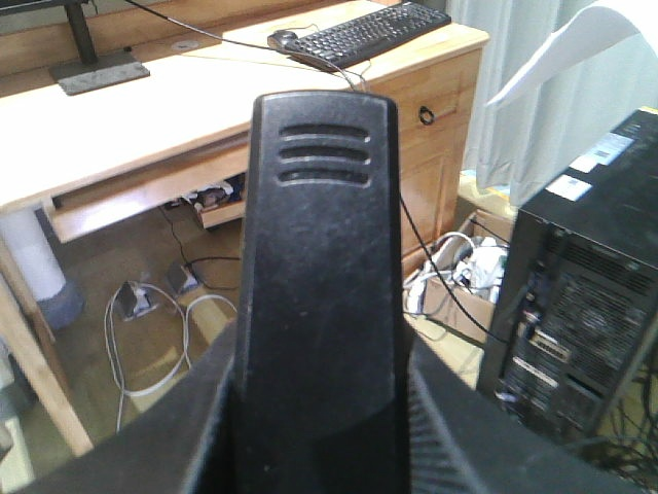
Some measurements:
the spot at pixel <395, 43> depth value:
117.3 centimeters.
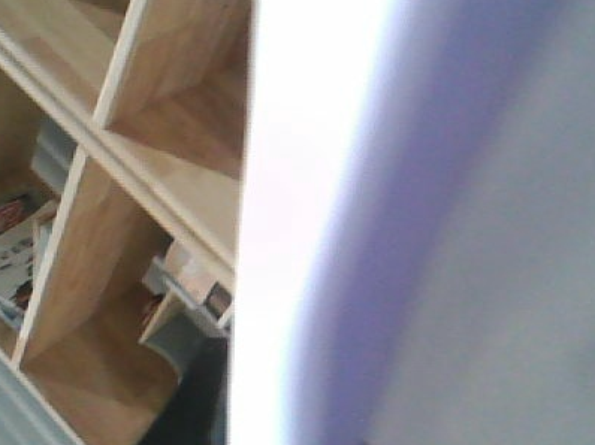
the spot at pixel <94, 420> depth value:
117.5 centimeters.
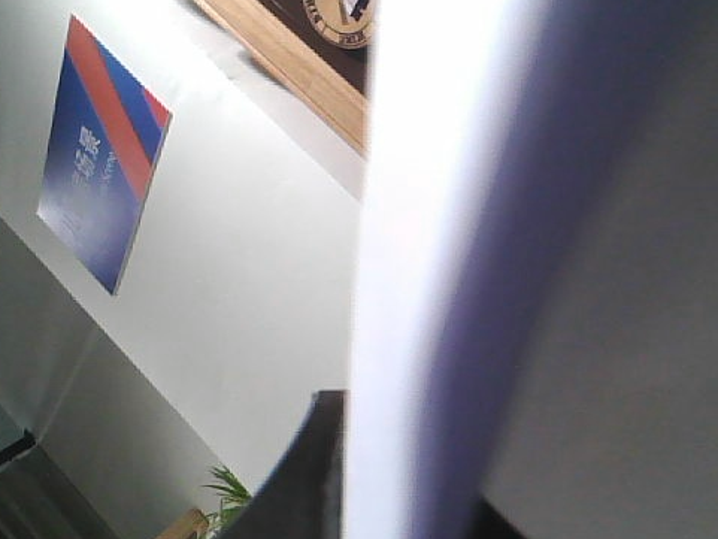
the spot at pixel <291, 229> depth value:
135.8 centimeters.
